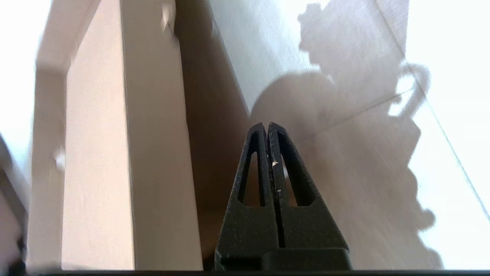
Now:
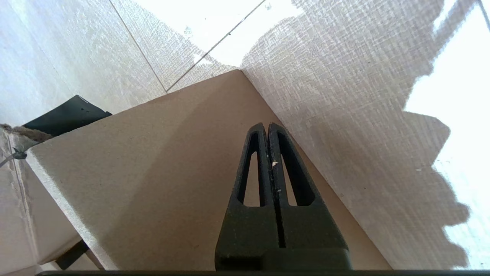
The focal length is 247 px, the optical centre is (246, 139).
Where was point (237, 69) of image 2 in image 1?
hidden
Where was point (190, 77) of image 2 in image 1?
hidden
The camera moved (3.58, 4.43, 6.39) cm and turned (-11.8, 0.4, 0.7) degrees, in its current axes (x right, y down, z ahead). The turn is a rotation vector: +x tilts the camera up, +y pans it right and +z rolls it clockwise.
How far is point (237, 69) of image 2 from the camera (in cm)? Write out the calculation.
Same point in image 1: hidden, so can't triangulate
Depth ≈ 17.3 cm
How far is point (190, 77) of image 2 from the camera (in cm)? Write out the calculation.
Same point in image 1: hidden, so can't triangulate
Depth ≈ 20.4 cm
